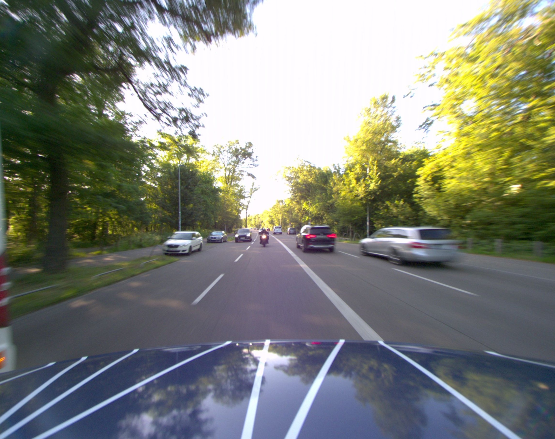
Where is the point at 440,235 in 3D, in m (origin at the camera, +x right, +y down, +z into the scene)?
(4.86, 0.51, 6.82)

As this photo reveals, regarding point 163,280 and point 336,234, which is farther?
point 336,234

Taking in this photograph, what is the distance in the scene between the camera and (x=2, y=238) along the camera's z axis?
1.48m

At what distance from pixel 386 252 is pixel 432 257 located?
2501 mm

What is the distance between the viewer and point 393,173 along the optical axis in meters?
25.3

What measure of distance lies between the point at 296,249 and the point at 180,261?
810 cm

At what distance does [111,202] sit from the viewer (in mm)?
11778

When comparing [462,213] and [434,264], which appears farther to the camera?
[462,213]

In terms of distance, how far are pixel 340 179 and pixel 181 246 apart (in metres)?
20.1

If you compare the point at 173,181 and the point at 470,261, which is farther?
the point at 173,181

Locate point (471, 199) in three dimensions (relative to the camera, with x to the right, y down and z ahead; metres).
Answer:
(13.16, -1.32, 15.74)

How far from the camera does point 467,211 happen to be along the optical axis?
58.3ft

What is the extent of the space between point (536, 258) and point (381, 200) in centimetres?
1516

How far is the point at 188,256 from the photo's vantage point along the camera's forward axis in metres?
13.3

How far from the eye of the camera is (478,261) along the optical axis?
605 centimetres

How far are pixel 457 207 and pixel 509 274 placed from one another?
44.6 ft

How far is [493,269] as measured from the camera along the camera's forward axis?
6014 mm

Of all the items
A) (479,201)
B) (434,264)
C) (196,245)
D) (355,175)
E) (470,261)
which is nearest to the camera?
(470,261)

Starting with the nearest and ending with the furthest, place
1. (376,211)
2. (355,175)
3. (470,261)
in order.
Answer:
(470,261), (376,211), (355,175)

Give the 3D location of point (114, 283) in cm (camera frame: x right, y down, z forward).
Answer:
(-529, 207, 675)

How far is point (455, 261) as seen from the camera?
20.2ft

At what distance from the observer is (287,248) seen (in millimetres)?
16704

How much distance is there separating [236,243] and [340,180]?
14281 millimetres
